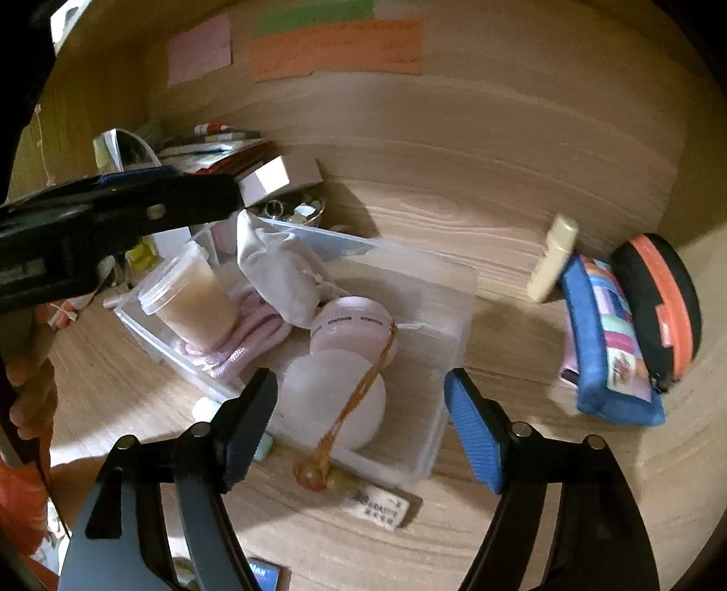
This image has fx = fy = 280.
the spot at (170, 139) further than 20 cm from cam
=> Yes.
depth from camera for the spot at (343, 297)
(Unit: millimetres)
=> Around 206 mm.
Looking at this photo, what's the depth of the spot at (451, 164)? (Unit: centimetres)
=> Around 26.0 cm.
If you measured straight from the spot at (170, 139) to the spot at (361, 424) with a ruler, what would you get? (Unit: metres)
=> Around 0.499 m.
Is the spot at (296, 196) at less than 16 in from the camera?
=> Yes.
